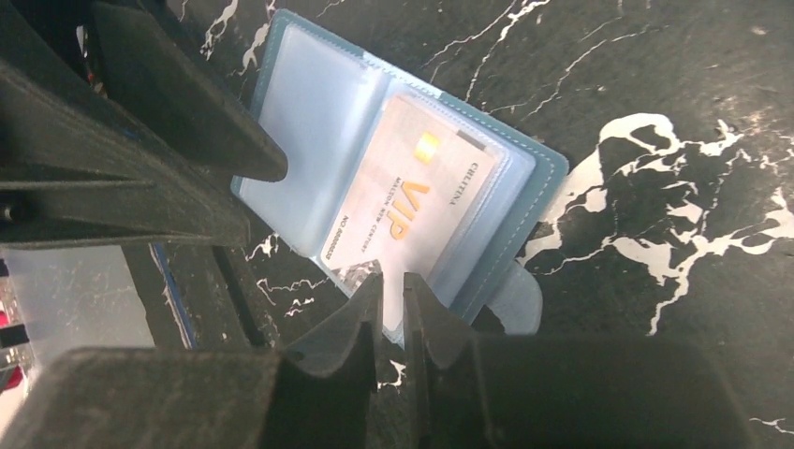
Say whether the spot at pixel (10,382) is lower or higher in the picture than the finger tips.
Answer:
lower
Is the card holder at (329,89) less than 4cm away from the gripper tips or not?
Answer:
no
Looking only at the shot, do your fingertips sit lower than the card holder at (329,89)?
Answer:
yes
